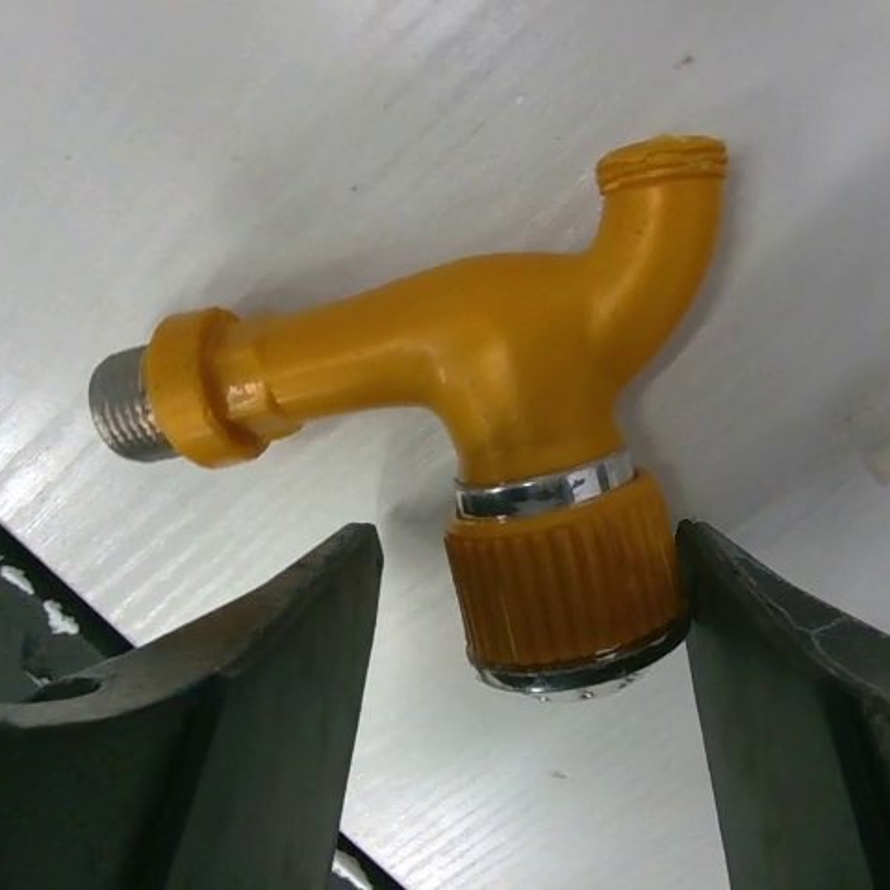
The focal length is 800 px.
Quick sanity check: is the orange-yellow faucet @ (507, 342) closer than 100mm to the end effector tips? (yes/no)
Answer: Yes.
